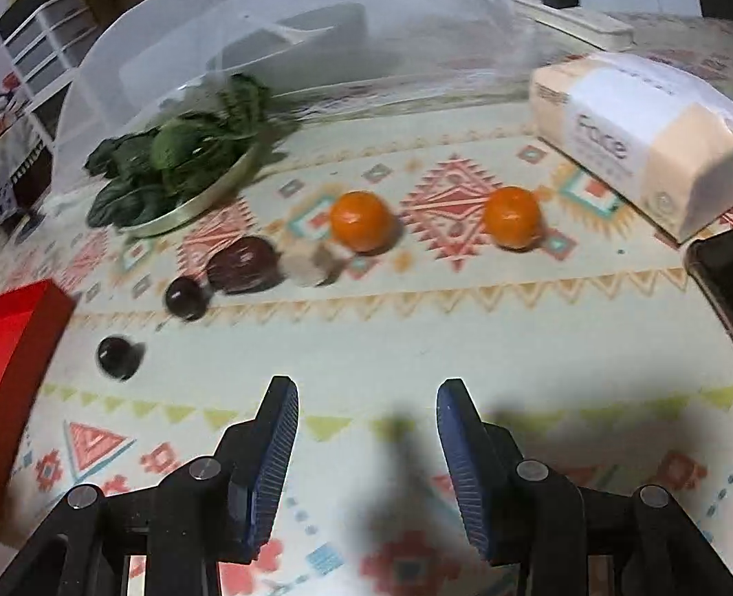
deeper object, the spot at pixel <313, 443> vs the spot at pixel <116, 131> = spot at pixel <116, 131>
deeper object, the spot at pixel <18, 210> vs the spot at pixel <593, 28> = spot at pixel <18, 210>
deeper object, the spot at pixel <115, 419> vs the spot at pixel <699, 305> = spot at pixel <115, 419>
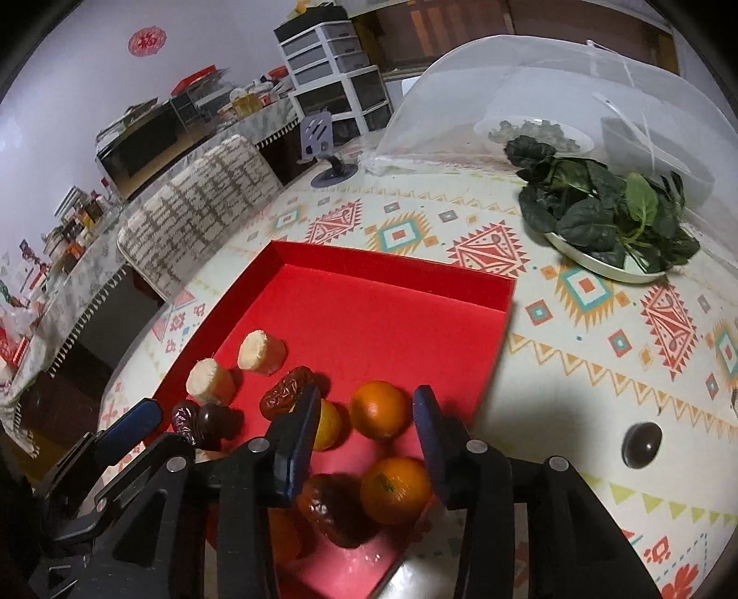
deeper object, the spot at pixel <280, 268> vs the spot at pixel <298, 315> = spot at pixel <280, 268>
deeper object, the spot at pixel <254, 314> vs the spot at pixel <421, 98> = spot at pixel <421, 98>
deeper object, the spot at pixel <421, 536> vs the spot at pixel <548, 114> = spot at pixel <548, 114>
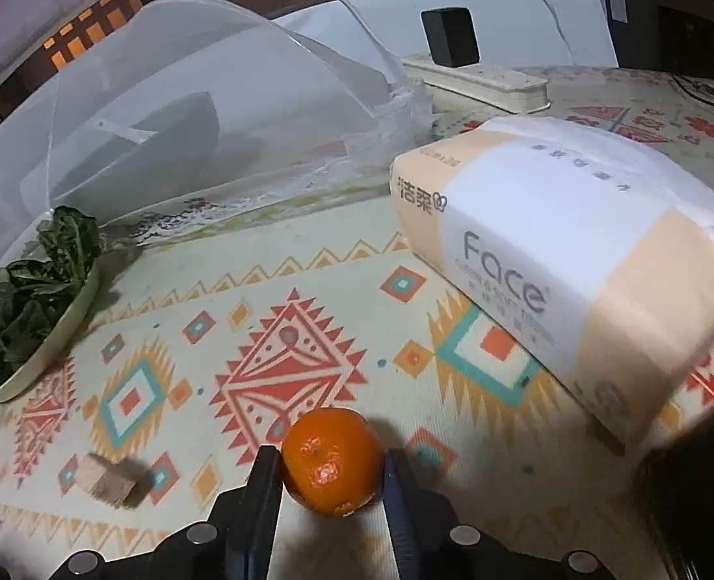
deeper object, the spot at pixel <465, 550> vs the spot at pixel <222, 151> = spot at pixel <222, 151>
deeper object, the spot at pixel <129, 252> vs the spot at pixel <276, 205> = spot at pixel <129, 252>
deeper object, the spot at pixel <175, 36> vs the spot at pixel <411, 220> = spot at pixel <175, 36>
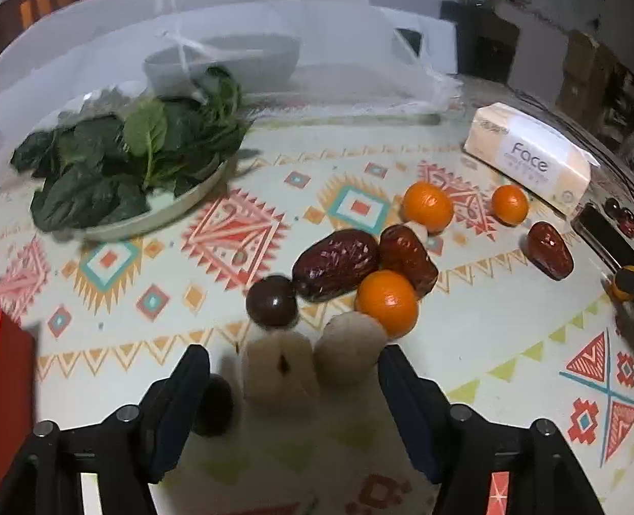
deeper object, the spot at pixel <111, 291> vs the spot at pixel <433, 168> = spot at pixel <433, 168>
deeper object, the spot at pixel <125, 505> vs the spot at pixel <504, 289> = spot at pixel <504, 289>
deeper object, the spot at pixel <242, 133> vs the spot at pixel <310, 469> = spot at pixel <242, 133>
